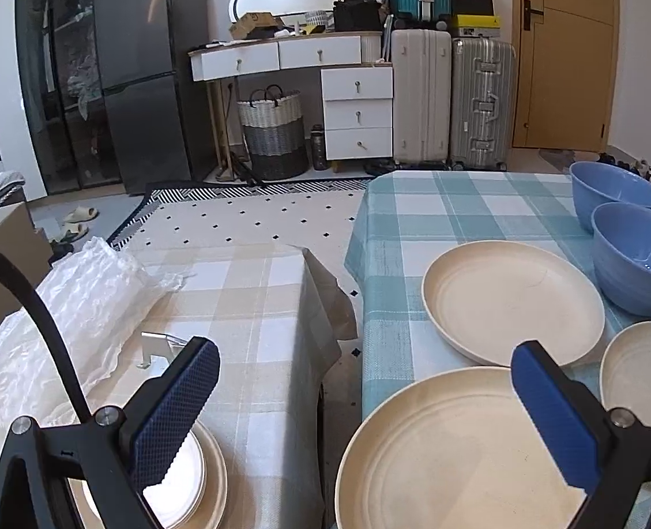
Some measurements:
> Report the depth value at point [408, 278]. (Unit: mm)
453
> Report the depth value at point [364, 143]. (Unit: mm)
2049
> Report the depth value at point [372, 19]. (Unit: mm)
1637
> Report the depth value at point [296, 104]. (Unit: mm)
2031
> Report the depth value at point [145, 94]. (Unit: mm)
1809
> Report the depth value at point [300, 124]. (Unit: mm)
2121
